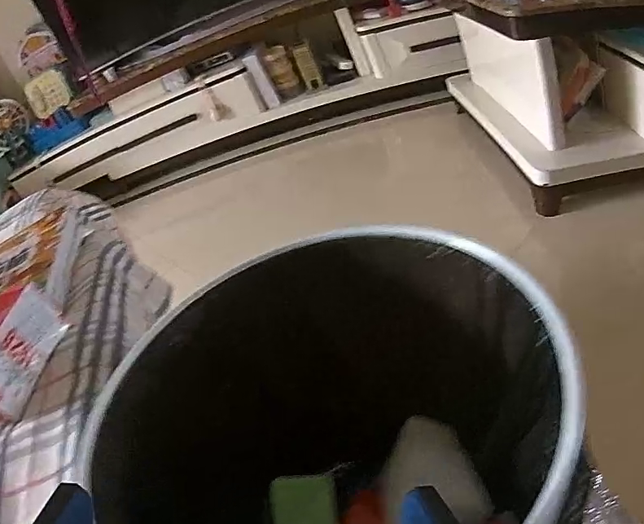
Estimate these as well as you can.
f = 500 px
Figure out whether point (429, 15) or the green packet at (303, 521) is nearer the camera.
green packet at (303, 521)
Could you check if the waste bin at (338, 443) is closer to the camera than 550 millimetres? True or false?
True
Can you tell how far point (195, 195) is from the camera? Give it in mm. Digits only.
1706
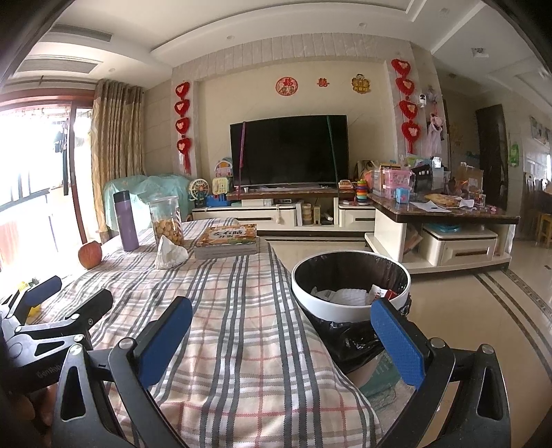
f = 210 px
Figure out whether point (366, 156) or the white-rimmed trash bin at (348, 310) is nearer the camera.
white-rimmed trash bin at (348, 310)
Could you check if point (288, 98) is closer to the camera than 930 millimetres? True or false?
False
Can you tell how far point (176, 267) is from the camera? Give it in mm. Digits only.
436
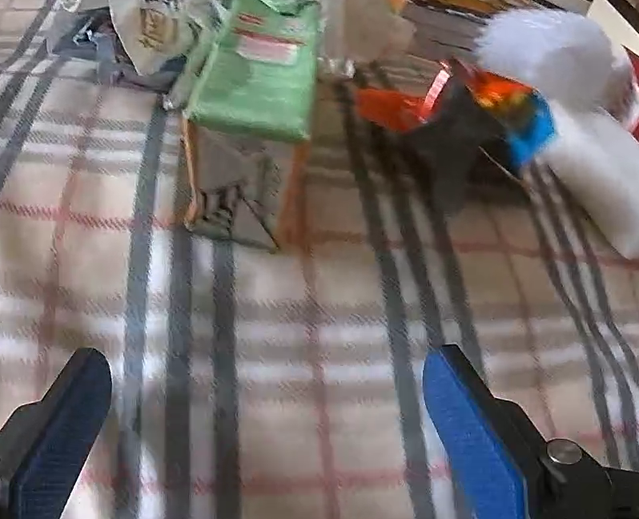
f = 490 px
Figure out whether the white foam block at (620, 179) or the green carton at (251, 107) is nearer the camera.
green carton
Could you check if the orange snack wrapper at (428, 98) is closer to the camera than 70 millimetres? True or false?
False
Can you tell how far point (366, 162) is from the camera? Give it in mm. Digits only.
193
